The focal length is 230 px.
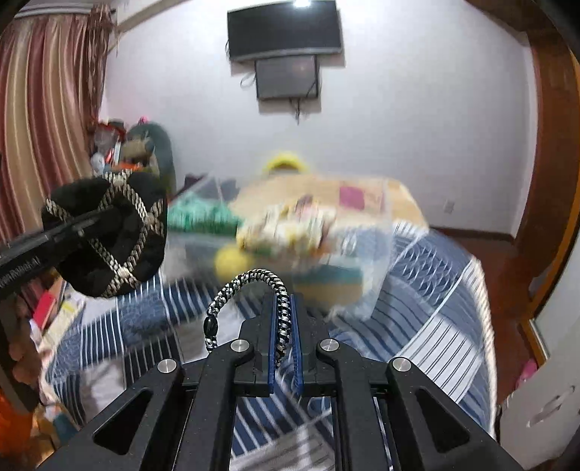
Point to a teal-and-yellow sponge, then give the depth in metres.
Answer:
(335, 284), 0.182 metres

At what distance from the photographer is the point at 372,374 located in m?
0.066

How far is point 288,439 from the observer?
12.0 cm

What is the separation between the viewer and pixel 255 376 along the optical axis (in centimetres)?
6.5

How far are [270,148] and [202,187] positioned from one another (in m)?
1.316

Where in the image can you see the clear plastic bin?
[365, 295]

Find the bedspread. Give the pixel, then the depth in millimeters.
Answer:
(437, 314), 178 millimeters

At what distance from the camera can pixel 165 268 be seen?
260 mm

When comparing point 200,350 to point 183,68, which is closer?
point 200,350

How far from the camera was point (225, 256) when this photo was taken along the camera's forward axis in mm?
202

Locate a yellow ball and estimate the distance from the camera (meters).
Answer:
[230,261], 0.205 meters

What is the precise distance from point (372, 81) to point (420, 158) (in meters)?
0.614

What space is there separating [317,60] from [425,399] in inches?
62.28

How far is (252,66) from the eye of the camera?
48.80 inches

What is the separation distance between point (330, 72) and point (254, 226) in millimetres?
1484

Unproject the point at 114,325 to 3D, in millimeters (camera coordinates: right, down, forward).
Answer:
(-211, 107, 207)

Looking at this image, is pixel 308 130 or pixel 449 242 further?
pixel 308 130

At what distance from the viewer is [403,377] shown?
0.058 metres

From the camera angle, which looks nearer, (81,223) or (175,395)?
(175,395)

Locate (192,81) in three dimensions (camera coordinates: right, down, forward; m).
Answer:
(-0.689, -1.129, 1.316)

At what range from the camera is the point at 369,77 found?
1171mm
